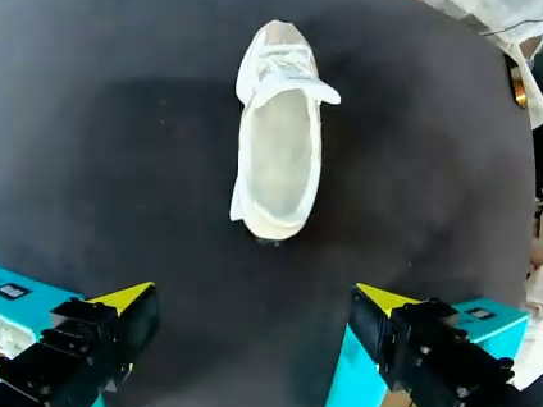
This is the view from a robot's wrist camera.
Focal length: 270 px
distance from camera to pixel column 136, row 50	328 millimeters
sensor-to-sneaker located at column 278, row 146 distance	299 millimeters
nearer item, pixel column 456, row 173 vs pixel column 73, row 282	pixel column 73, row 282
